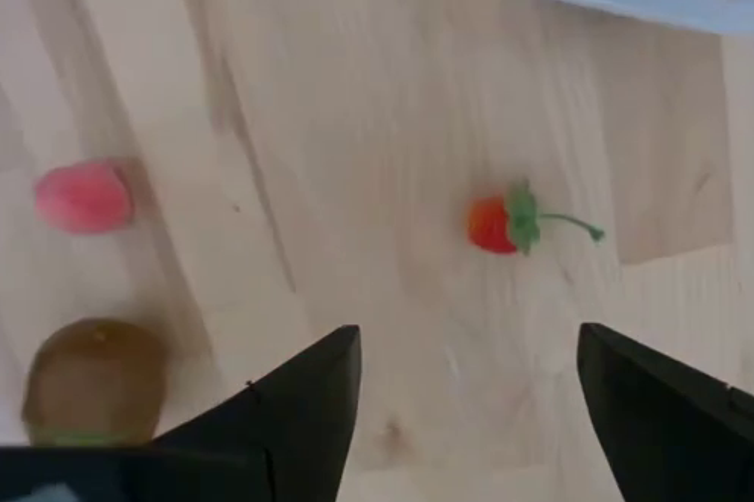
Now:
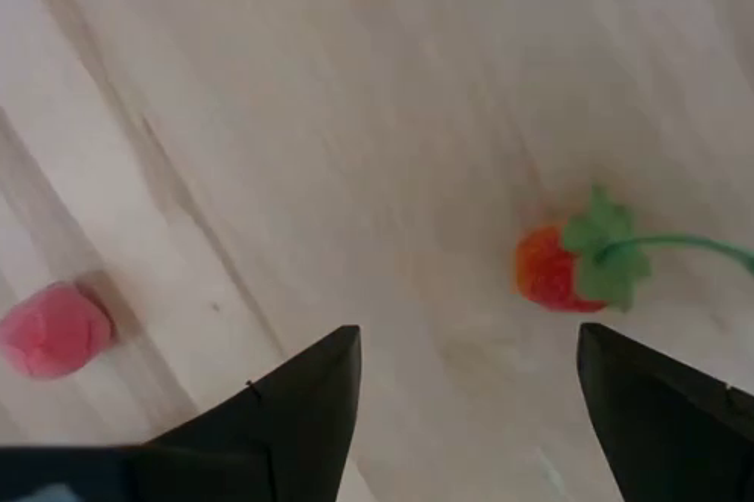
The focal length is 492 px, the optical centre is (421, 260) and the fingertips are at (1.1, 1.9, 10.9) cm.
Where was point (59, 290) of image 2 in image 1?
[100, 167]
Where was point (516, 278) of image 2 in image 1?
[467, 223]
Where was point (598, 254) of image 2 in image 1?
[518, 219]
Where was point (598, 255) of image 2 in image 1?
[518, 220]
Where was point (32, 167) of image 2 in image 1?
[100, 61]
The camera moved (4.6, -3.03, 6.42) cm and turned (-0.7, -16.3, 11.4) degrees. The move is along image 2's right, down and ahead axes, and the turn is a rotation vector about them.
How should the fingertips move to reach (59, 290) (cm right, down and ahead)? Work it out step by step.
Match in image 1: (100, 167)
Lens distortion: small
Without the rotation = (100, 167) rotated by (0.7, 16.3, -11.4) degrees = (261, 217)
Shift in x = 261 - 59 = 202 px
Pixels from centre = 261 - 421 = -160 px
Depth = (focal length · move right - pixels from centre · move ahead) / shift = (492 · 4.6 - (-160) · 6.42) / 202 = (2263.2 - (-1027.2)) / 202 = 3290.4 / 202 = 16.3 cm
Right of the camera = (x - centre x) · depth / focal length = (59 - 421) · 16.3 / 492 = -12.0 cm
Down from the camera = (y - centre y) · depth / focal length = (290 - 260) · 16.3 / 492 = 1.0 cm
From the fingertips = (right, down, depth) - fingertips = (-12.0, 1.0, 16.3) - (1.1, 1.9, 10.9) = (-13.1, -0.9, 5.4) cm
Between the fingers? no
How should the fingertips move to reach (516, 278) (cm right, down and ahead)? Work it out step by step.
Match in image 1: (467, 223)
Lens distortion: small
Without the rotation = (467, 223) rotated by (0.7, 16.3, -11.4) degrees = (606, 191)
Shift in x = 606 - 516 = 90 px
Pixels from centre = 606 - 421 = 185 px
Depth = (focal length · move right - pixels from centre · move ahead) / shift = (492 · 4.6 - 185 · 6.42) / 90 = (2263.2 - 1187.7) / 90 = 1075.5 / 90 = 11.9 cm
Right of the camera = (x - centre x) · depth / focal length = (516 - 421) · 11.9 / 492 = 2.3 cm
Down from the camera = (y - centre y) · depth / focal length = (278 - 260) · 11.9 / 492 = 0.4 cm
From the fingertips = (right, down, depth) - fingertips = (2.3, 0.4, 11.9) - (1.1, 1.9, 10.9) = (1.2, -1.5, 1.0) cm
Between the fingers? maybe
